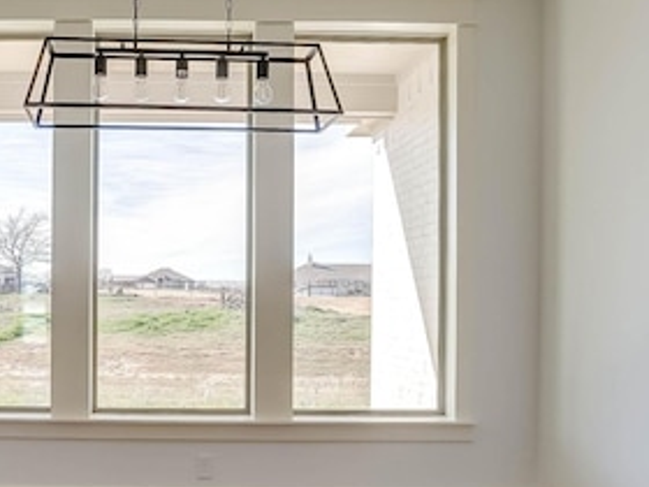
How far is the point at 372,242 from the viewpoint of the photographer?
4.34 meters

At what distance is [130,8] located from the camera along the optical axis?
392 centimetres

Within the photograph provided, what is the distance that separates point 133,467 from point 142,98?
2.15m

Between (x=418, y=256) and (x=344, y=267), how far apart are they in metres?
0.43

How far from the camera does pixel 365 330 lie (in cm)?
427

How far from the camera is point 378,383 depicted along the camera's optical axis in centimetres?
424

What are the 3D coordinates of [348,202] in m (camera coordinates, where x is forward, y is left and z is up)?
(4.32, -0.12, 0.22)

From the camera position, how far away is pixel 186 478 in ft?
12.4

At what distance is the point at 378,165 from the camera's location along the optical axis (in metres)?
4.41

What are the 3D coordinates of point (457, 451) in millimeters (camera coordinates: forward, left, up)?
(4125, -704, -1139)

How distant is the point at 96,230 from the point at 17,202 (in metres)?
0.49

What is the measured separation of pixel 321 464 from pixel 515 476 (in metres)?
1.07

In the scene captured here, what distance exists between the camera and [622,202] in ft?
12.1

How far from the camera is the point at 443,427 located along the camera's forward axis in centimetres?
411

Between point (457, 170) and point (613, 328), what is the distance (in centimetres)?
115

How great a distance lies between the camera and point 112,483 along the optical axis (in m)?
3.71

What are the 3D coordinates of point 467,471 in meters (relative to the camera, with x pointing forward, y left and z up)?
(4.13, -0.75, -1.25)

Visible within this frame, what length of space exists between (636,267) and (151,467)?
2.50 meters
